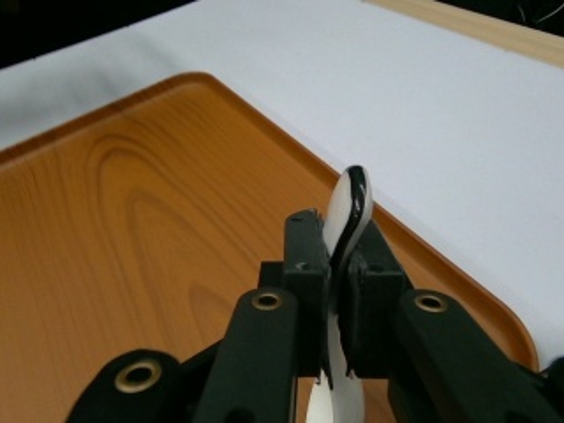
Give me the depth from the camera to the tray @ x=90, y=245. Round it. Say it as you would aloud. ten inches
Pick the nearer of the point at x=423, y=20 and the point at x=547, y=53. the point at x=547, y=53
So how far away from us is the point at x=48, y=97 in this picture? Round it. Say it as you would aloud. seventeen inches
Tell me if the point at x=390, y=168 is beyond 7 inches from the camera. yes
